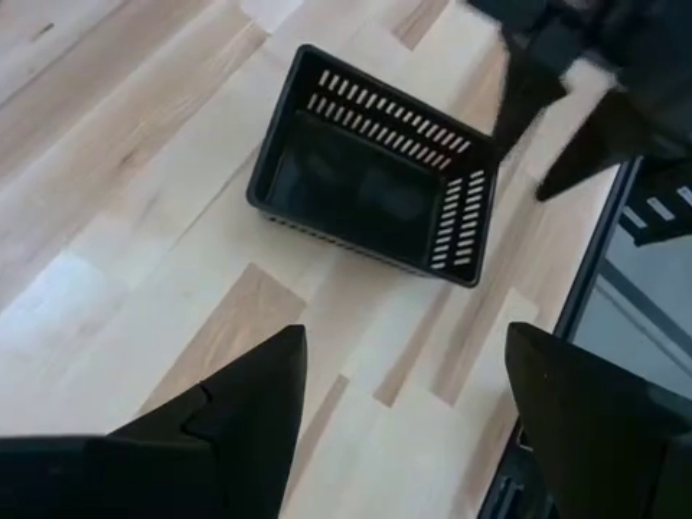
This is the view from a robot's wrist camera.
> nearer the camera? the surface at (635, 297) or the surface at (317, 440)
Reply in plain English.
It looks like the surface at (317, 440) is nearer.
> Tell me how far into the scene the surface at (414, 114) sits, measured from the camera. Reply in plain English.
About 313 millimetres.
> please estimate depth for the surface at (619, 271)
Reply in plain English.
1827 millimetres or so.
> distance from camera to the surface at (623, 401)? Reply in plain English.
Looks like 66 millimetres.
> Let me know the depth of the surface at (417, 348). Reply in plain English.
That's 341 millimetres.
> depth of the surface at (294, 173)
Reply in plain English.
It's roughly 332 millimetres from the lens.
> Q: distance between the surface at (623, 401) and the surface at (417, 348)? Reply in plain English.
Estimated: 279 millimetres.
